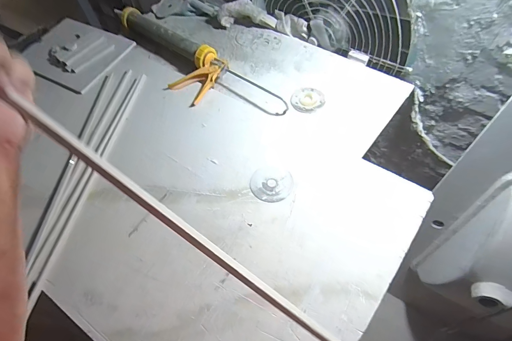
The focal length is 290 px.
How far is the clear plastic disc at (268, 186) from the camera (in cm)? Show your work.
Edge pixels: (249, 184), (293, 184)
Real span ≈ 10.0 cm
Span in the image = 293 - 249 = 44 px
Distance = focal length × real span / span in the image = 290 × 10.0 / 44 = 65.9 cm
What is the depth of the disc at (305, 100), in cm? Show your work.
Edge pixels: (290, 100), (325, 100)
Real span ≈ 9.2 cm
Span in the image = 325 - 290 = 35 px
Distance = focal length × real span / span in the image = 290 × 9.2 / 35 = 76.2 cm
